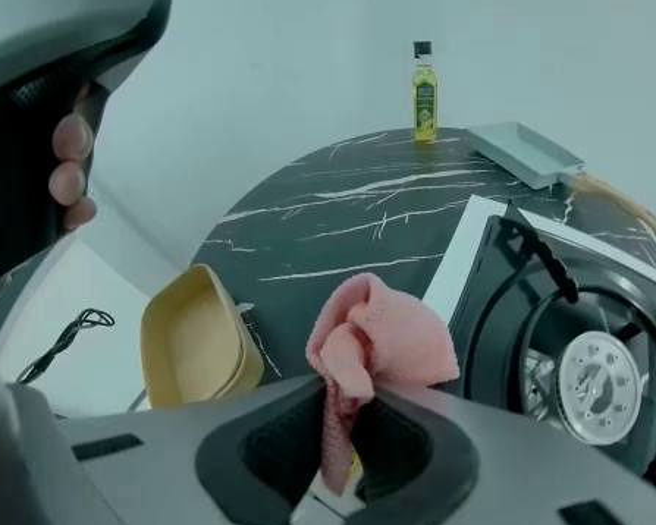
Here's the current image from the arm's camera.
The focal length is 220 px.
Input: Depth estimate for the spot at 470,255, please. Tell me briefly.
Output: That's 13.7 cm.
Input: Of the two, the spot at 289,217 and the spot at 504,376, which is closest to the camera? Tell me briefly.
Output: I'd say the spot at 504,376.
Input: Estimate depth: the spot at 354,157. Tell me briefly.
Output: Somewhere near 44.3 cm.
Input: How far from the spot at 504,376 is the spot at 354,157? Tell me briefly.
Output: 45.7 cm or so.
